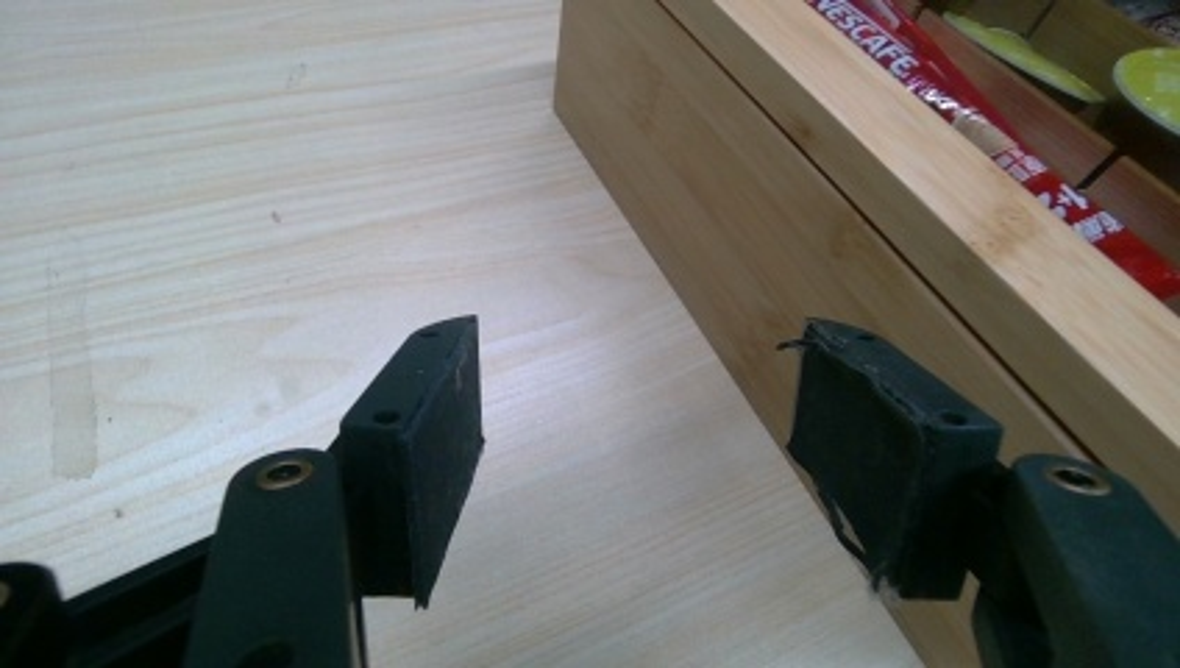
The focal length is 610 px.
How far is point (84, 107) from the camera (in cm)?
22.1
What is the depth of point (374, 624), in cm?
13.8
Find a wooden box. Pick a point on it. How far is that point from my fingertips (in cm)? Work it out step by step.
Where the fingertips would meet: pixel (641, 374), depth ≈ 11.4 cm
Wooden box: pixel (814, 204), depth ≈ 13.5 cm
Ahead = object depth - fingertip depth = 13.5 - 11.4 = 2.1 cm
Right of the fingertips ≈ 4.1 cm
Down from the fingertips ≈ -3.7 cm
Total distance = √(ahead² + right² + down²) = √(2.1² + 4.1² + (-3.7)²) = 5.9 cm
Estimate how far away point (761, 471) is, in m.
0.17
